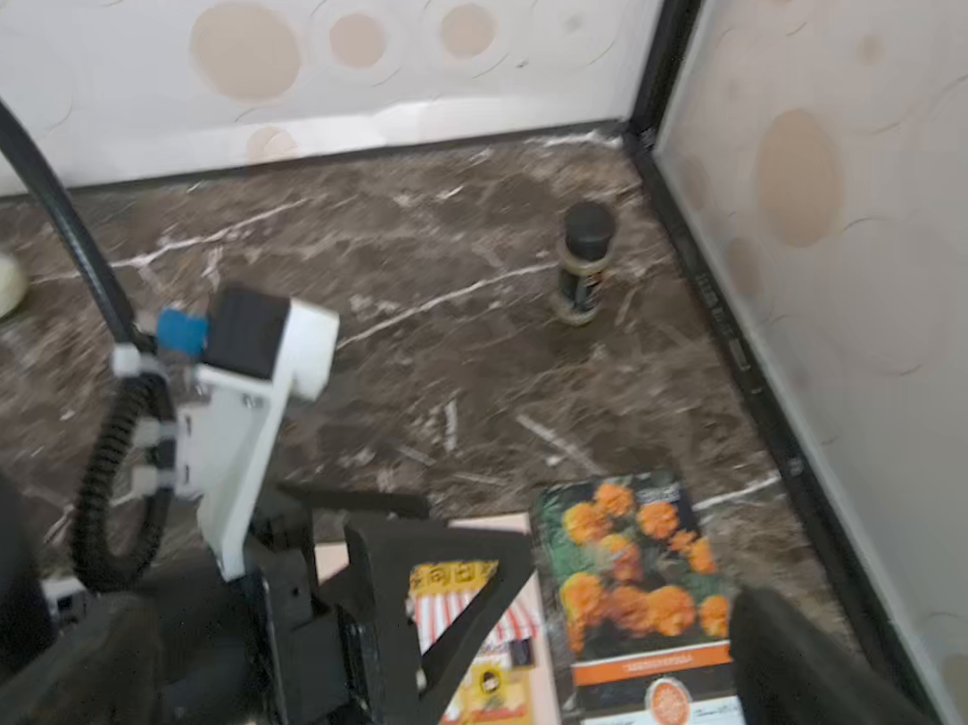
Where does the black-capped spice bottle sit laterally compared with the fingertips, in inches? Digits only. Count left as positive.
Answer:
-4.3
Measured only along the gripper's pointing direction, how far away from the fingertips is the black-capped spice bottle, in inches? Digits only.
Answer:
14.1
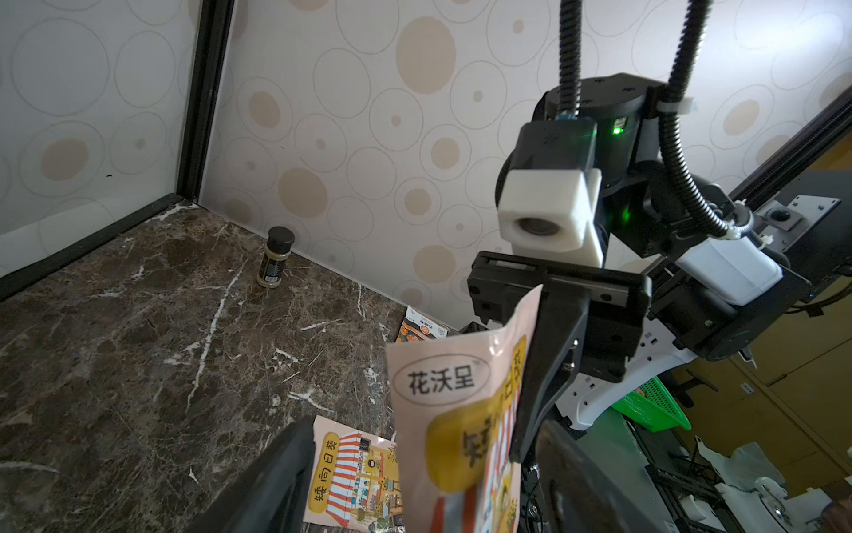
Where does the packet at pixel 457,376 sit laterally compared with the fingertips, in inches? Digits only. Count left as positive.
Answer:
-0.4
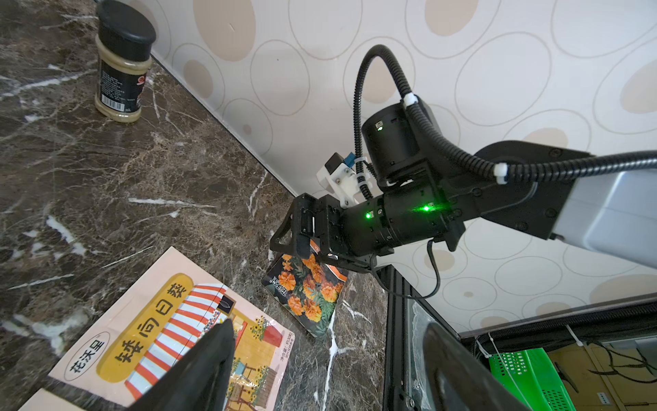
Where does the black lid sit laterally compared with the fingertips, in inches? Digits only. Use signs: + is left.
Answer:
6.8
